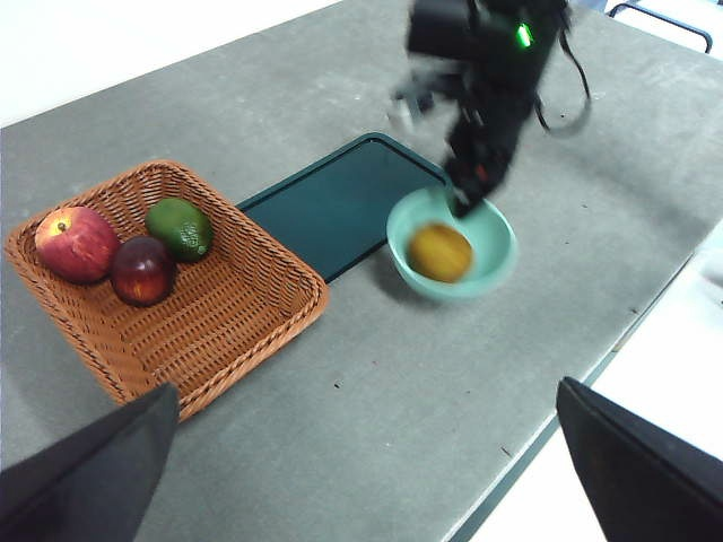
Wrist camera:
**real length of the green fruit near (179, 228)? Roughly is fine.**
About 7 cm.

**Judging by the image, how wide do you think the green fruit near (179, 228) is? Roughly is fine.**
The green fruit near (179, 228): about 5 cm.

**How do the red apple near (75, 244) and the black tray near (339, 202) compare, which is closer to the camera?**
the red apple

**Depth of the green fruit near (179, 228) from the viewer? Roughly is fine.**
About 52 cm.

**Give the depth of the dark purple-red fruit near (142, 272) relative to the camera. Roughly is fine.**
About 48 cm.

